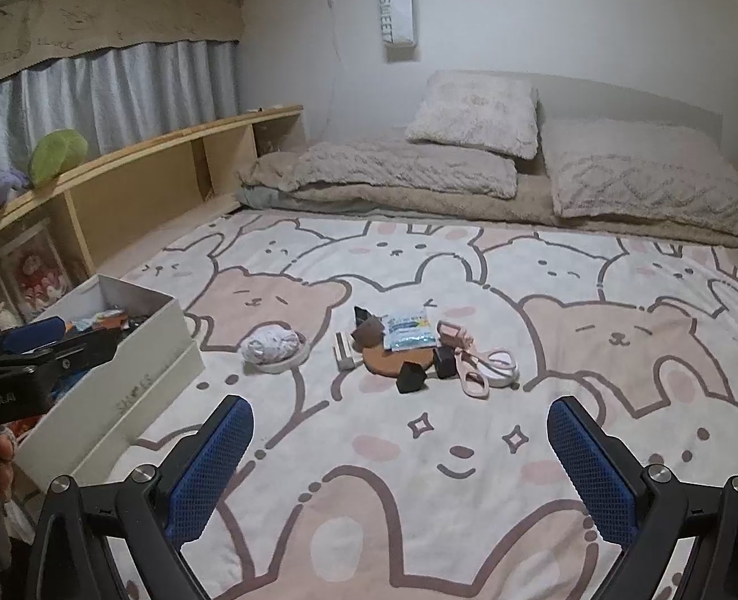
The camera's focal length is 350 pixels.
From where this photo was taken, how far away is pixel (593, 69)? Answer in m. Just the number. 0.811
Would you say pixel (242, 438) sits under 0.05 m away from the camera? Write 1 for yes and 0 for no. 0
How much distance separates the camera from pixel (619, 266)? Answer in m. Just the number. 0.557
